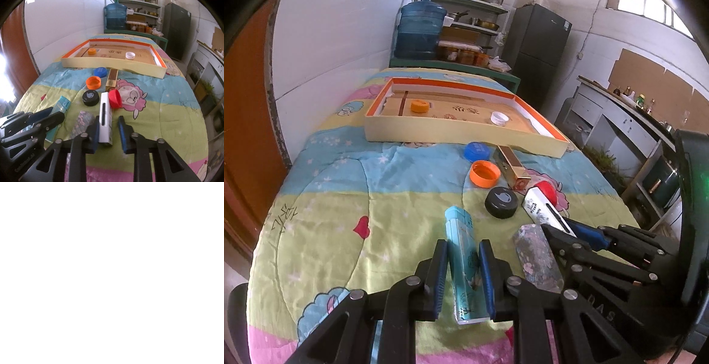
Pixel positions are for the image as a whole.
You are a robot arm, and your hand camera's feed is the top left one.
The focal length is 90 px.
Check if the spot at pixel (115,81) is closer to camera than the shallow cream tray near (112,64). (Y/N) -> Y
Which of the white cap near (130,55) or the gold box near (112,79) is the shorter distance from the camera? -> the gold box
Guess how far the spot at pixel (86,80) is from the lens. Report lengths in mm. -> 172 millimetres
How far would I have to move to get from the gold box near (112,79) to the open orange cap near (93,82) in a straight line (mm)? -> 41 millimetres
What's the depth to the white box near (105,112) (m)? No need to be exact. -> 0.11 metres
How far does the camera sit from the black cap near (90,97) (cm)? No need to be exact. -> 14 centimetres
